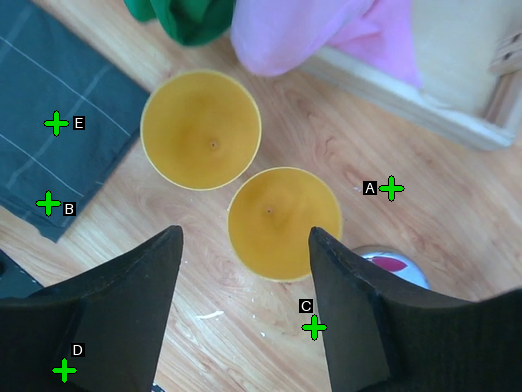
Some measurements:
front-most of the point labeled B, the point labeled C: point labeled B
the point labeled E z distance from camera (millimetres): 348
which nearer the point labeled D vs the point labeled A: point labeled D
